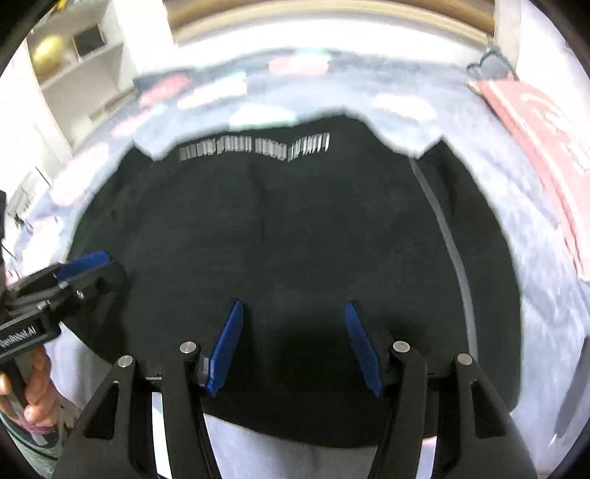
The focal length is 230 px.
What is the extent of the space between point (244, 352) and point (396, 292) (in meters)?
0.104

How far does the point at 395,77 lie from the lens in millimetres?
492

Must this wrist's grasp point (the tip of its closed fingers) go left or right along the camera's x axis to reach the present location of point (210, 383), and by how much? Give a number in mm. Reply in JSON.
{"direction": "left", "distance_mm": 29}

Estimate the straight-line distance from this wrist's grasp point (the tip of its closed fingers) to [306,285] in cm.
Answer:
2.5

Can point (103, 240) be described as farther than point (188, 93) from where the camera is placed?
No

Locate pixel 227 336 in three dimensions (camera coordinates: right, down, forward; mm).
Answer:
(-28, 39, 88)

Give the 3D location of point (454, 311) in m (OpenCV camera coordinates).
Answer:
(0.108, 0.045, 0.121)

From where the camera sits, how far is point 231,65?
67.8 centimetres

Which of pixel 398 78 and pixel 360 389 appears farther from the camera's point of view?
pixel 398 78

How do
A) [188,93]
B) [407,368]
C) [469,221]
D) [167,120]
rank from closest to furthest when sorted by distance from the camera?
[407,368] → [469,221] → [167,120] → [188,93]

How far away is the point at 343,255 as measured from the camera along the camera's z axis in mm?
159

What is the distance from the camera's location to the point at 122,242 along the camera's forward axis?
205mm

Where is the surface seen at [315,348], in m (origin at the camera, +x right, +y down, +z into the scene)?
(0.013, 0.062, 0.126)

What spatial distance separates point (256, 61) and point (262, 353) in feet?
3.060

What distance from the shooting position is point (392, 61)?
0.553 metres

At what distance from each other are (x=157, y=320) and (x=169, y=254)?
0.062m

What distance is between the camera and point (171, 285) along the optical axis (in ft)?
0.548

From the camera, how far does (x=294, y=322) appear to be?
0.137 meters

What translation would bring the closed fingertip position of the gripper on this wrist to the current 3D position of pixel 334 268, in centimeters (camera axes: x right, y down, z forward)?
(2.7, -2.0, 2.6)

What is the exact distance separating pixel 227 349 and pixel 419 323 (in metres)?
0.113

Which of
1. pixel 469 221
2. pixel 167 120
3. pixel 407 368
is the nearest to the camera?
pixel 407 368

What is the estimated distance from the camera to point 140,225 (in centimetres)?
21.3

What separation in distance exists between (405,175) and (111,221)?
1.132 feet

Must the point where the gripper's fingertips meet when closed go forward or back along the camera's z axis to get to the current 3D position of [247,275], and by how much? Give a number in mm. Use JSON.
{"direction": "forward", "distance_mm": 34}

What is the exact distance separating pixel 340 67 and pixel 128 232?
29.11 inches

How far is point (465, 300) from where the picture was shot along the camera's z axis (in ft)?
0.405

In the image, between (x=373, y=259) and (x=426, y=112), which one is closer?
(x=373, y=259)
